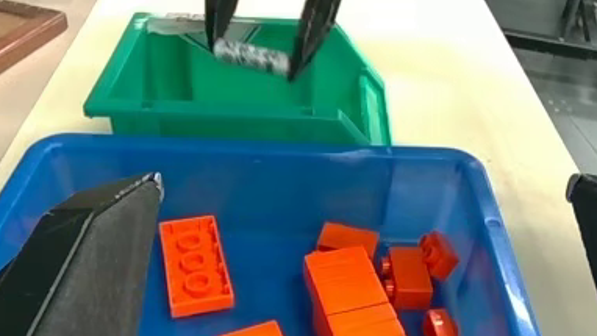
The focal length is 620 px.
(1) Looking at the long orange block at (197, 275), how wide is it? No need to be exact. Answer in a sentence.
Solution: A grasp on the long orange block at (197, 275) requires a jaw opening of about 0.03 m.
